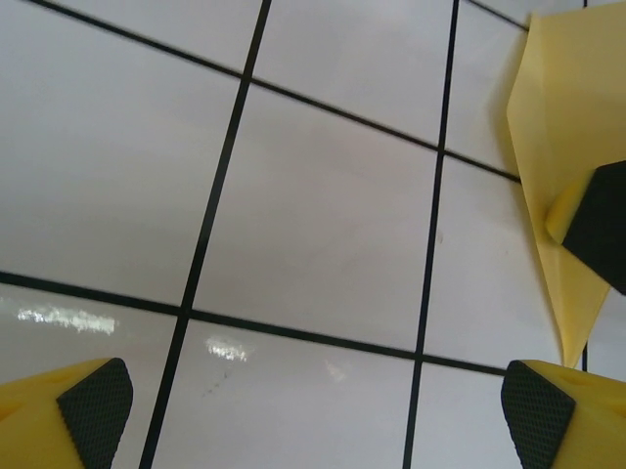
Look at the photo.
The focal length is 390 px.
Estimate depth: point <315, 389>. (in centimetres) 15.0 cm, roughly.
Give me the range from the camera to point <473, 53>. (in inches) About 8.4 in from the camera.
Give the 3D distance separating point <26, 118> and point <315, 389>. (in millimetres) Roughly 144 mm in a straight line.
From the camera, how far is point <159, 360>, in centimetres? Close to 13.4 cm.
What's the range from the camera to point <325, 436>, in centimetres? It's 14.8 cm away.
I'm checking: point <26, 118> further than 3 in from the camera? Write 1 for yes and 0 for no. 1
